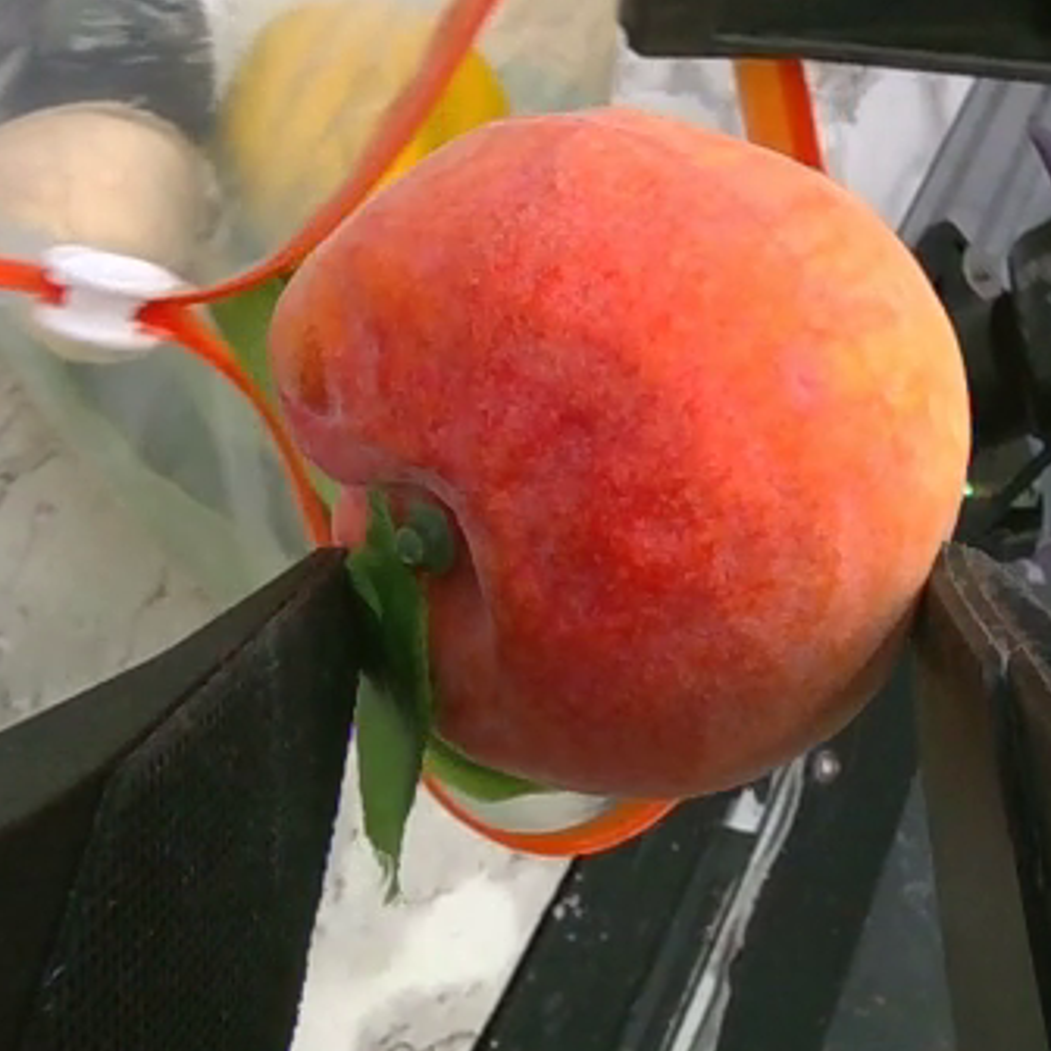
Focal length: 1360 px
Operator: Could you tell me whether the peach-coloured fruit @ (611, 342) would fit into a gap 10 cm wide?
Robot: Yes
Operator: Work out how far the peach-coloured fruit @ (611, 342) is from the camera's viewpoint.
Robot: 5 in
